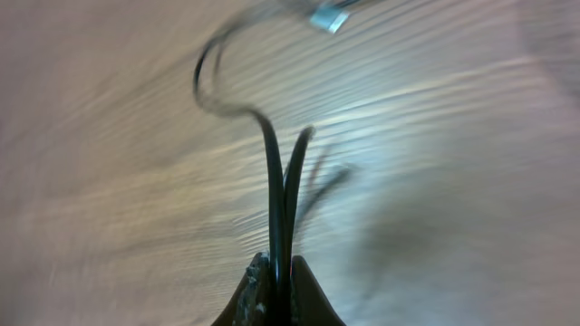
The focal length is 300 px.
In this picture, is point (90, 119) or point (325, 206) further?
point (90, 119)

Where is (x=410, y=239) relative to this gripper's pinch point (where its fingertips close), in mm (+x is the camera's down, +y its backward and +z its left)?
(31, -154, -104)

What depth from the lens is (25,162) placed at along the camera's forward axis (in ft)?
1.245

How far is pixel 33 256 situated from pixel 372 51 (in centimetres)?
46.6

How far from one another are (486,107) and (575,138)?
0.210 feet

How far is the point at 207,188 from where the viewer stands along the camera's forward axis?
30.4 centimetres

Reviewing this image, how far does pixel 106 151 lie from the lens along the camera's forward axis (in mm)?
343

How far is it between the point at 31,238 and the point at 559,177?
1.840 ft

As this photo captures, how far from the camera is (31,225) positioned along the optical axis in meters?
0.372

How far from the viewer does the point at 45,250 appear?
0.364 metres

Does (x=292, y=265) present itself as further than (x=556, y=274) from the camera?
No

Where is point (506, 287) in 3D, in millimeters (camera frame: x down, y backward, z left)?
(99, -228, -172)

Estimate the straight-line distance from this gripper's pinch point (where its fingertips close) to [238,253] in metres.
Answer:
0.210

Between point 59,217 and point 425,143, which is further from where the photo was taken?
point 59,217

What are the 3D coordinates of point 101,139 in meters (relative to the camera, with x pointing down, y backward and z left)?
(-0.026, -0.346, 0.221)

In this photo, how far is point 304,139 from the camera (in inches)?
10.93

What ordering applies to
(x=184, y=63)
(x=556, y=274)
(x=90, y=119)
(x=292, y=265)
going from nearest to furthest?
(x=292, y=265) → (x=556, y=274) → (x=184, y=63) → (x=90, y=119)

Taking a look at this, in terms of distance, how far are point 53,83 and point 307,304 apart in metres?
0.451

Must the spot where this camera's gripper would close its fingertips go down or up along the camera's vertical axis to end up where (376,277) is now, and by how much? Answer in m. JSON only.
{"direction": "down", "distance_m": 0.066}

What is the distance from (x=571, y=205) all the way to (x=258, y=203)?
251 millimetres

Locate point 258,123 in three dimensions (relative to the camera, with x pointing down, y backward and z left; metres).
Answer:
(-0.038, -0.291, 0.028)

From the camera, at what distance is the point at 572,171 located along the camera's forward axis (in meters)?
0.220

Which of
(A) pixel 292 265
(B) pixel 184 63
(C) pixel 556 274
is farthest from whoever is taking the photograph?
(B) pixel 184 63

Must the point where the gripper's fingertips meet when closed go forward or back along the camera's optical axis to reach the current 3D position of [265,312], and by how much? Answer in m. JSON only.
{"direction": "back", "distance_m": 0.035}

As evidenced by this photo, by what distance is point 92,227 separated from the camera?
34.4 cm

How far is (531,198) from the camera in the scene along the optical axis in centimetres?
22.6

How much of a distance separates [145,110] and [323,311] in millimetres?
329
